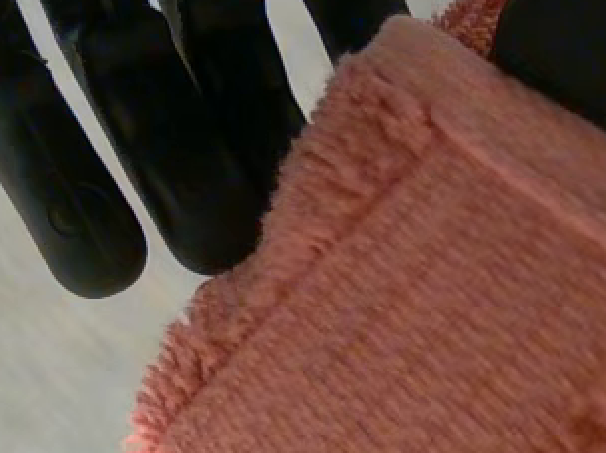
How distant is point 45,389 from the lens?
52.6cm

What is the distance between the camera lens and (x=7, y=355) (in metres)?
0.523

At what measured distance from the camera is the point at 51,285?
53.1 centimetres

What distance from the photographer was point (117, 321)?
53.7 cm

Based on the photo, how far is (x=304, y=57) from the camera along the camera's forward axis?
574mm
